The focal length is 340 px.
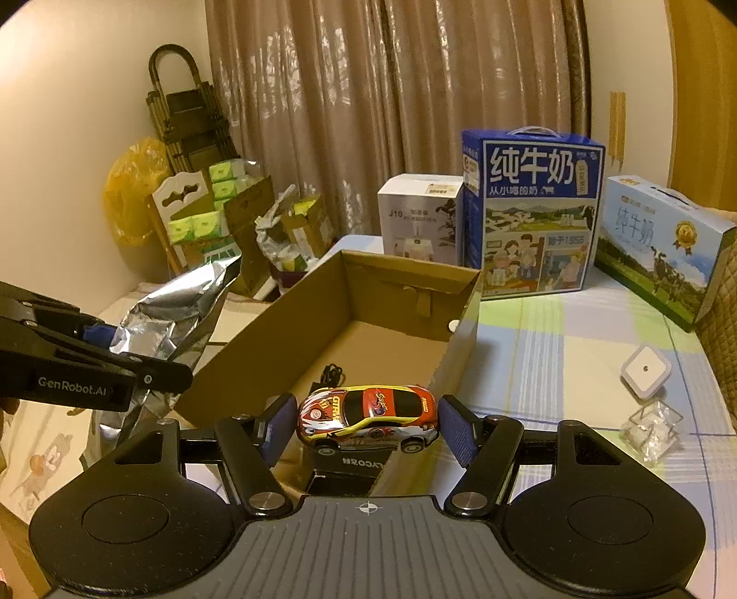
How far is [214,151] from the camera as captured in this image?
1659mm

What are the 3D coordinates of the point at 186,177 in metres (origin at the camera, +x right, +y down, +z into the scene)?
(-0.839, -0.647, 1.321)

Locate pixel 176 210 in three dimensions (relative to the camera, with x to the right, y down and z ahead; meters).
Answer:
(-0.839, -0.468, 1.274)

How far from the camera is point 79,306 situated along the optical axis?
1159 millimetres

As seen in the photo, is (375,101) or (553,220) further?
(375,101)

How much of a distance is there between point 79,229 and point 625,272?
190.4 centimetres

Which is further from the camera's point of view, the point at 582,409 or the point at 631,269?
the point at 631,269

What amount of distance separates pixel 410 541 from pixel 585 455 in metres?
0.054

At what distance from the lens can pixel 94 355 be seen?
0.393 feet

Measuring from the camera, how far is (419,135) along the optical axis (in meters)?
1.377

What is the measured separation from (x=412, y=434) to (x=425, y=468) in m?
0.252

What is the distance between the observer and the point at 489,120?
1.252 metres

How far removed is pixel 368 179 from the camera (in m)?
1.625

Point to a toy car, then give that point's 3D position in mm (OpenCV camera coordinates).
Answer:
[369, 417], at (0, 37, 126)

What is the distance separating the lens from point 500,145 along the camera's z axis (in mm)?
416

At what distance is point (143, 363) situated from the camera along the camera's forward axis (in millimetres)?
148

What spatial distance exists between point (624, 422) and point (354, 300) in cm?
43.7

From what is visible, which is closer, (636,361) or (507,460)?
(507,460)
